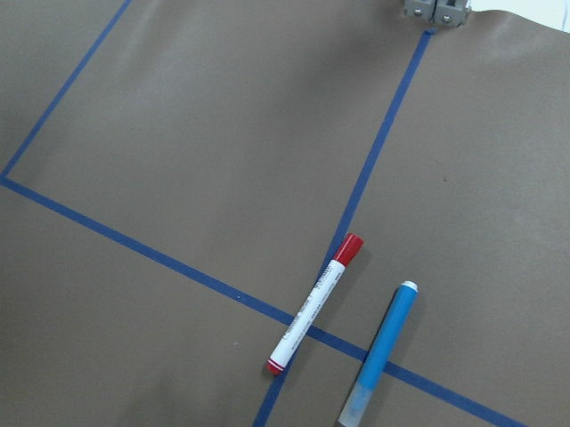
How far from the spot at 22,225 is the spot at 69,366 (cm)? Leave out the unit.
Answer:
17.5
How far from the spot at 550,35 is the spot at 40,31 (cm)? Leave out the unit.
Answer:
65.1
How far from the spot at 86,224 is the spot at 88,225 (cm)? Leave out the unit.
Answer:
0.3
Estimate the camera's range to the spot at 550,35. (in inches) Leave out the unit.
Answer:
17.5
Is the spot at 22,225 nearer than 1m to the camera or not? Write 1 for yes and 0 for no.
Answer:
1
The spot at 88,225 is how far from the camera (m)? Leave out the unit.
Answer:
0.452
